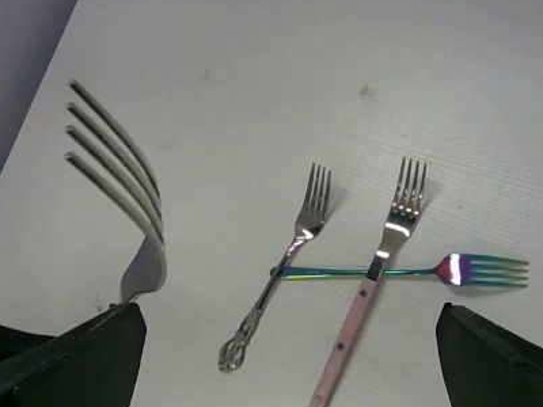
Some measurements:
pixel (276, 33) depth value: 548mm.
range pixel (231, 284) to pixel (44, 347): 390mm.
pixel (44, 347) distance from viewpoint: 107mm.
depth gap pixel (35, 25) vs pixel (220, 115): 198mm.
